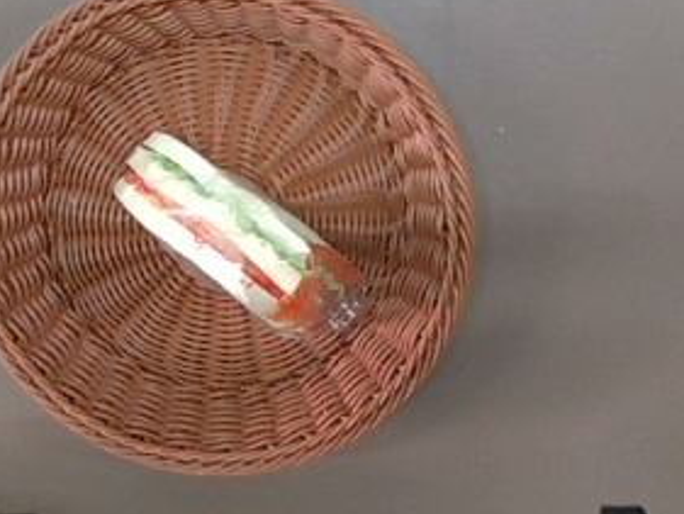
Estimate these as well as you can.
<question>whats closer to the camera the spot at pixel column 230, row 378 or the sandwich at column 244, row 237
[1] the sandwich at column 244, row 237
[2] the spot at pixel column 230, row 378</question>
<answer>1</answer>
<question>Estimate how far from the lens the spot at pixel column 663, row 347 is.
[1] 36 centimetres
[2] 61 centimetres</question>
<answer>2</answer>
<question>distance camera the spot at pixel column 329, row 468
[1] 64 centimetres
[2] 146 centimetres
[3] 97 centimetres</question>
<answer>1</answer>
<question>In this image, is the spot at pixel column 59, row 483 over 100 centimetres away from the camera?
[1] Yes
[2] No</question>
<answer>2</answer>
<question>How far is the sandwich at column 244, row 237 to the spot at pixel column 663, row 347?
[1] 15 centimetres
[2] 4 centimetres
[3] 29 centimetres
[4] 7 centimetres</question>
<answer>3</answer>
<question>Compute the depth of the spot at pixel column 624, row 476 in camera coordinates.
[1] 16 centimetres
[2] 63 centimetres
[3] 25 centimetres
[4] 40 centimetres</question>
<answer>2</answer>
<question>The spot at pixel column 529, row 186 is less than 20 centimetres from camera, true?
[1] No
[2] Yes</question>
<answer>1</answer>
